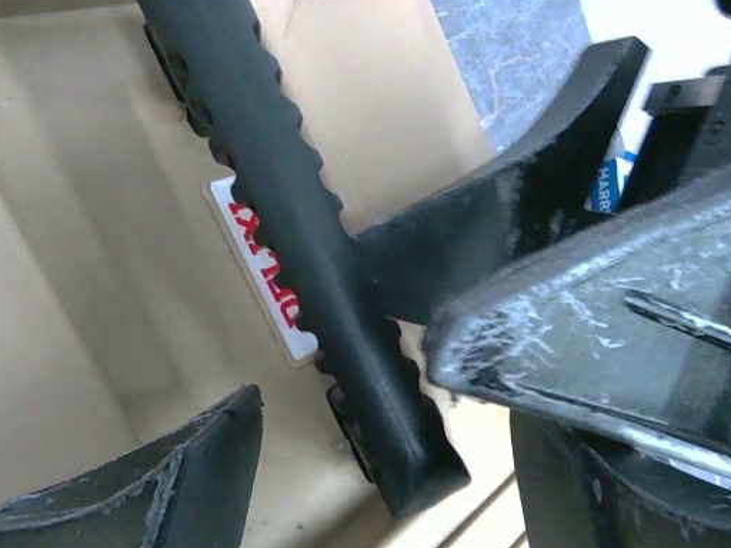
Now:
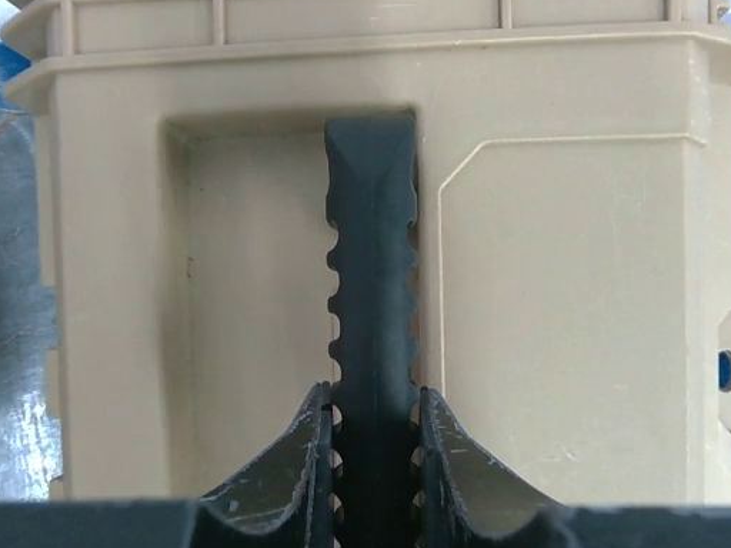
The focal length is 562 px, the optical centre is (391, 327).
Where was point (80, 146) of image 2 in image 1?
out of view
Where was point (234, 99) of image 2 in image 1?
out of view
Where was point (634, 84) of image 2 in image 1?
out of view
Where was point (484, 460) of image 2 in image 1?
on the gripper
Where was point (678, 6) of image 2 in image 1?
out of view
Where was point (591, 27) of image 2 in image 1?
out of view
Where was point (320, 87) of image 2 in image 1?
out of view
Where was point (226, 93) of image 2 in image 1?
out of view
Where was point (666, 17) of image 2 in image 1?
out of view
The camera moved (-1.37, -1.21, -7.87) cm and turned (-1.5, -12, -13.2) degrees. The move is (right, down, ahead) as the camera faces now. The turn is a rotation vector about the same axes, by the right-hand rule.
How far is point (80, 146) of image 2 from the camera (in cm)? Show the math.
In image 1: out of view, so can't triangulate
Estimated depth: about 15.4 cm
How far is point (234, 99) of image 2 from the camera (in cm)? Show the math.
In image 1: out of view, so can't triangulate
Estimated depth: about 15.3 cm
